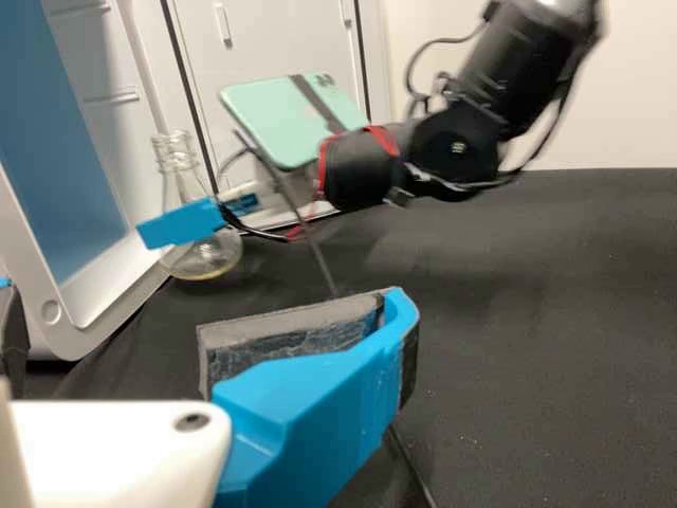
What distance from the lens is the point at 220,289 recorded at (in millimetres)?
485

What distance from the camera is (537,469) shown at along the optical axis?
0.257 m

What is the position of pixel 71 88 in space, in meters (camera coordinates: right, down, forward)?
(-0.284, -0.180, 0.516)

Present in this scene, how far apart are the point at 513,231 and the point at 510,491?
1.049ft

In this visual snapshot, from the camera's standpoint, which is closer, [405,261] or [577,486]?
[577,486]

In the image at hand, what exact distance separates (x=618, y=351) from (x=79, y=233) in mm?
510

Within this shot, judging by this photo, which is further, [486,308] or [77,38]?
[77,38]

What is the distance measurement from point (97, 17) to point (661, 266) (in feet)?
1.920

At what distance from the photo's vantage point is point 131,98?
1.713 feet

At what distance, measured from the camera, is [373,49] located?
0.581 m

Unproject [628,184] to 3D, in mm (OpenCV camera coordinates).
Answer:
(353, -86, 579)

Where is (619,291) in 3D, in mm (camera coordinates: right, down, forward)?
(230, 29, 389)

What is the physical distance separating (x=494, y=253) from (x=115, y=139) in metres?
0.432

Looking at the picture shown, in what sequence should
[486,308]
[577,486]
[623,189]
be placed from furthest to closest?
[623,189] > [486,308] > [577,486]

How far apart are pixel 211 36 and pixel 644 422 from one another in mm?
527

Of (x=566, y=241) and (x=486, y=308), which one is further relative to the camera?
(x=566, y=241)

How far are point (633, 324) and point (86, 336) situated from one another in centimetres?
43.1

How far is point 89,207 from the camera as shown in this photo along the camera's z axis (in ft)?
1.733

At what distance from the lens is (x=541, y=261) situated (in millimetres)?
446

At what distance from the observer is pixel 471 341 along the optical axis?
0.358 metres

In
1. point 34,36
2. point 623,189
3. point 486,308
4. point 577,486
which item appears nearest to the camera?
point 577,486

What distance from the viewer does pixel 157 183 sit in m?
0.561

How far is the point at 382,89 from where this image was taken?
601 mm
